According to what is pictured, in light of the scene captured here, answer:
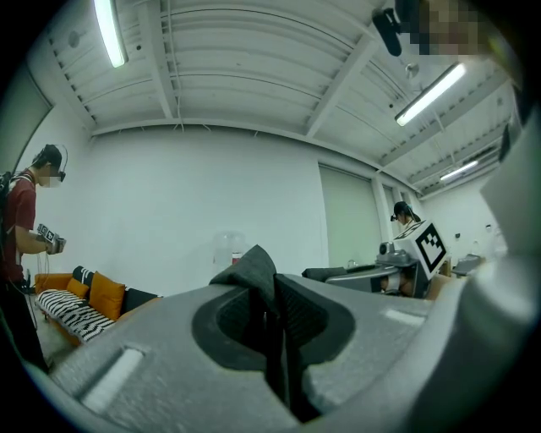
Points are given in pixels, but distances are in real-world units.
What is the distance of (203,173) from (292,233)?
47.59 inches

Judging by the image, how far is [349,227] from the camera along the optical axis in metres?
1.850

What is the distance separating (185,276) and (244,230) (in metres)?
0.734

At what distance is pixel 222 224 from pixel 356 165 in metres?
2.546

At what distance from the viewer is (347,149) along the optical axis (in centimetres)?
185.3

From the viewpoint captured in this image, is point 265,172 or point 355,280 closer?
point 355,280

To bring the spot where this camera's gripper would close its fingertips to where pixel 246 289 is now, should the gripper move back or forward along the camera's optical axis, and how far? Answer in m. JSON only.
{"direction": "back", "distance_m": 0.031}

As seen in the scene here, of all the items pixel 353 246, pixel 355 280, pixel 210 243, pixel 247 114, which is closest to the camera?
pixel 355 280

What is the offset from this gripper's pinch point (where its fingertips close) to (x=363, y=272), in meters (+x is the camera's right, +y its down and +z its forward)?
(0.118, 0.026, 0.032)

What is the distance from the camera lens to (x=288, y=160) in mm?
1663

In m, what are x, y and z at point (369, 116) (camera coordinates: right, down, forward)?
(1.437, -1.419, 1.286)

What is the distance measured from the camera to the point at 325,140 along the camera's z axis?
1.725 m

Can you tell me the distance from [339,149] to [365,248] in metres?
1.726

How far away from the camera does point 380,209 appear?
2.162 m

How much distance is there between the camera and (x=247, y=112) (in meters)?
1.443

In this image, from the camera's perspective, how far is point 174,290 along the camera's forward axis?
3.080 feet

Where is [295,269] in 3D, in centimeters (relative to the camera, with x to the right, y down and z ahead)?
(27.0, 59.2, 129.3)

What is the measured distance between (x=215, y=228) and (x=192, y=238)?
0.244m

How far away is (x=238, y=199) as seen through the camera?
134.0 cm

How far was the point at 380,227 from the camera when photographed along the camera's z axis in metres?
2.122

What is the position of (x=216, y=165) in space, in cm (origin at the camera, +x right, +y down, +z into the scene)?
(-62.7, -57.6, 138.1)

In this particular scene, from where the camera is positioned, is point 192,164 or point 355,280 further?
point 192,164

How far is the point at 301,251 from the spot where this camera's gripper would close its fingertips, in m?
1.349

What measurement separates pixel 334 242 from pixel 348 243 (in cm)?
30.6

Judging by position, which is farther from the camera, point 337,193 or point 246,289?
point 337,193

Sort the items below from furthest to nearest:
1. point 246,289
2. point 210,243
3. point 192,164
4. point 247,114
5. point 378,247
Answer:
1. point 378,247
2. point 247,114
3. point 192,164
4. point 210,243
5. point 246,289

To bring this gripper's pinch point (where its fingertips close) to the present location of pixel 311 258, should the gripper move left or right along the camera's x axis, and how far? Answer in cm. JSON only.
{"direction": "right", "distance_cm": 46.2}
